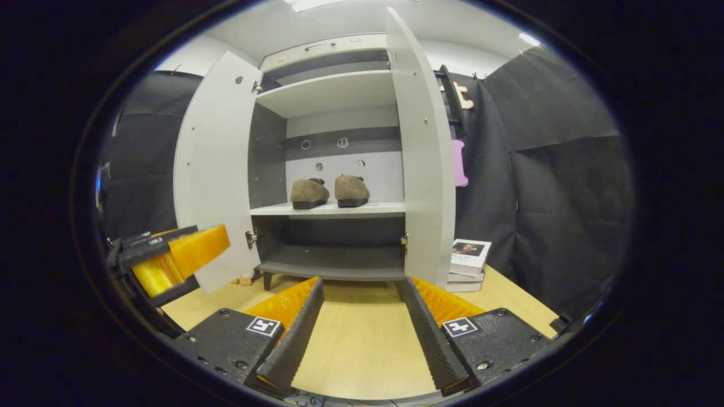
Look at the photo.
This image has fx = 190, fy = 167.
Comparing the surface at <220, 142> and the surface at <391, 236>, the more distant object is the surface at <391, 236>.
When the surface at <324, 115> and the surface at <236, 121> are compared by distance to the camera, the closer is the surface at <236, 121>.
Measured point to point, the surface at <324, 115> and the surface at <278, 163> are 12 in apart.
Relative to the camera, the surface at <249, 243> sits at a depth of 18 in.
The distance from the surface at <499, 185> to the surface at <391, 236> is 29 in.
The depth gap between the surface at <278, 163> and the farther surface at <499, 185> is 6 in.
